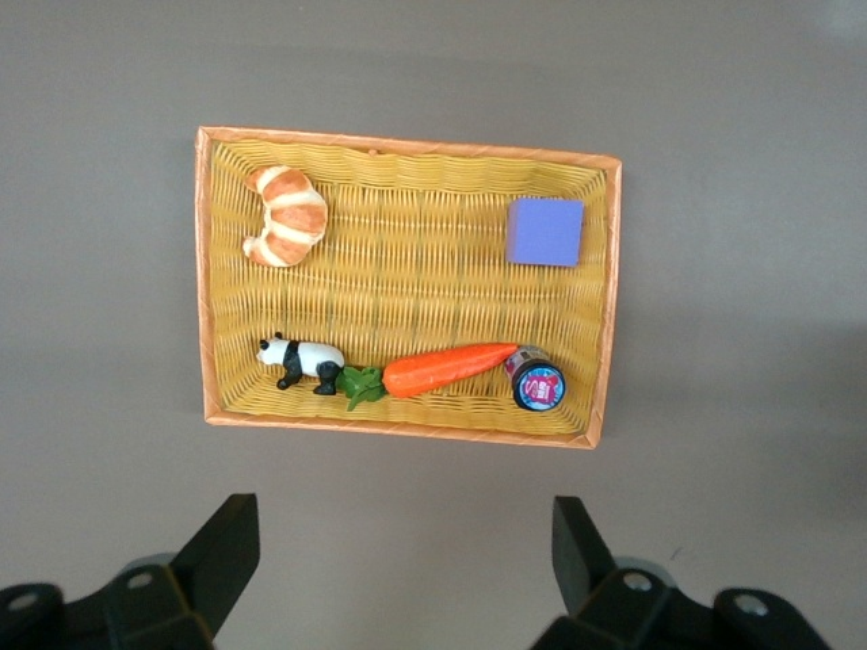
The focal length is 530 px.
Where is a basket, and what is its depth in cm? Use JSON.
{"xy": [408, 276], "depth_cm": 56.1}
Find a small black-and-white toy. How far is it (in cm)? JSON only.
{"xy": [314, 359], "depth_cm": 54.2}
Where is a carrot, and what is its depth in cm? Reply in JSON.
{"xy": [411, 375], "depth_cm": 54.3}
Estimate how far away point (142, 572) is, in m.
0.111
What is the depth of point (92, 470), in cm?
59.3
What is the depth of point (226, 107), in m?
0.538
